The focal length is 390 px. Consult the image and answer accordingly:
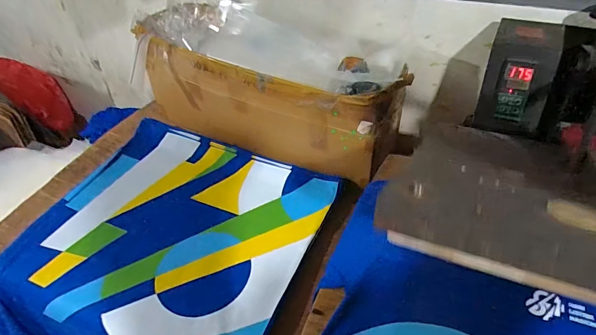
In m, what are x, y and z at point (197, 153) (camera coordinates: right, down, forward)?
(-0.248, -0.035, 0.988)

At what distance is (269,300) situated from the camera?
692 millimetres

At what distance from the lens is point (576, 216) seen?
305 mm

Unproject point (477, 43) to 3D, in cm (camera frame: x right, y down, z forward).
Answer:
(36.4, -25.2, 76.5)

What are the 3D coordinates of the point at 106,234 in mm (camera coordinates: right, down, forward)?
(-400, 142, 840)

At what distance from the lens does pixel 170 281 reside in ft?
2.461

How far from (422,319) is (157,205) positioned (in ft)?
2.073

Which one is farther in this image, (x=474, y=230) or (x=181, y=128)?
(x=181, y=128)

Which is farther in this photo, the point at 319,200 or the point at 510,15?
the point at 319,200

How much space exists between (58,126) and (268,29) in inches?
49.64

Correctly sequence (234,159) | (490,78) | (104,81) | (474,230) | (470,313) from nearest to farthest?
1. (474,230)
2. (470,313)
3. (490,78)
4. (234,159)
5. (104,81)

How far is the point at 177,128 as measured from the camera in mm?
1094

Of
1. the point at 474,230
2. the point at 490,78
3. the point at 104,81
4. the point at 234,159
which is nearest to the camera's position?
the point at 474,230

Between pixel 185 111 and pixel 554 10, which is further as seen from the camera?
pixel 185 111

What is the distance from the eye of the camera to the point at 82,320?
0.748 metres

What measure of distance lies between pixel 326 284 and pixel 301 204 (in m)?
0.329

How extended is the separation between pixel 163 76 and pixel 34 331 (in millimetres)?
621

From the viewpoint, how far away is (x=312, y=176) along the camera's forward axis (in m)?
0.898

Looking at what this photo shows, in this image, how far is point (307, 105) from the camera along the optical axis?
30.45 inches

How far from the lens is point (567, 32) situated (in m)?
0.656

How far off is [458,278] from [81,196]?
823 mm

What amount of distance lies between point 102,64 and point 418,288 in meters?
1.427

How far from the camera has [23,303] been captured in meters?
0.796
